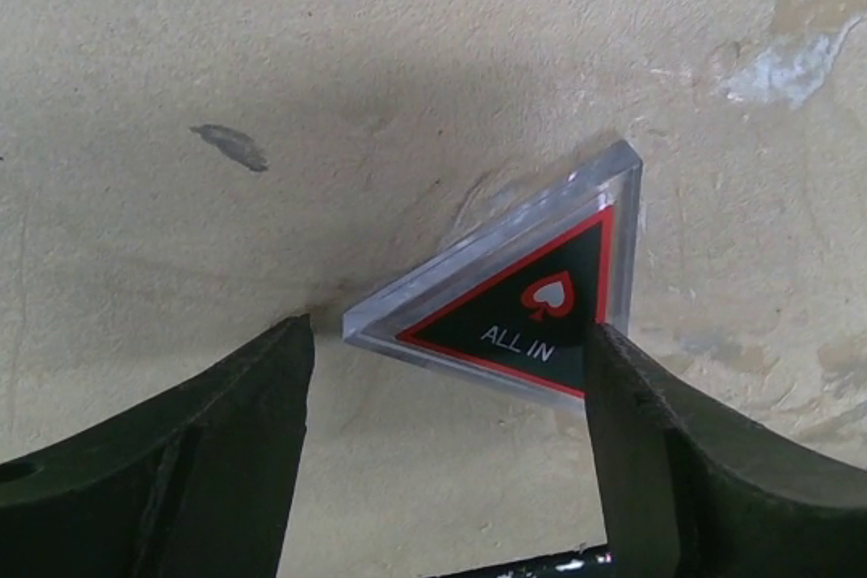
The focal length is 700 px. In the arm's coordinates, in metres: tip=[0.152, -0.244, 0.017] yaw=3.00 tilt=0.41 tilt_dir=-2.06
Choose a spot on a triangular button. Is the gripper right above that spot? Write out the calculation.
Triangular button: at (490, 315)
Where the gripper would land: (444, 323)
Error right in the image: about 0.010 m
Error up in the image: about 0.001 m
Image right, in the arm's axes = (cos(yaw), sin(yaw)) = (cos(3.00), sin(3.00)) = (-0.990, 0.141)
Image up, in the arm's axes = (-sin(yaw), cos(yaw)) = (-0.141, -0.990)
Move = error right * image right + error up * image up = 0.010 * (-0.990, 0.141) + 0.001 * (-0.141, -0.990) = (-0.010, 0.000) m
Goal = tip + move = (0.152, -0.244) + (-0.010, 0.000) = (0.142, -0.244) m
Length of the move = sqrt((-0.010)^2 + 0.000^2) = 0.010 m
Lined up (within 0.02 m)? 0.010 < 0.02, so yes
